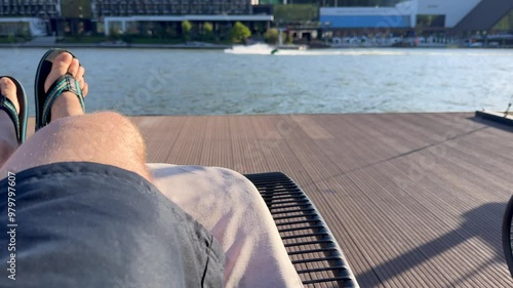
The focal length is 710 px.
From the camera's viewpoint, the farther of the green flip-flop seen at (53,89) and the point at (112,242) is the green flip-flop seen at (53,89).
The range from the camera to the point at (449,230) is 180 cm.
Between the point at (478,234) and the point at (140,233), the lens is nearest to the point at (140,233).
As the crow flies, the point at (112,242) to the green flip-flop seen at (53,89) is 93 cm.
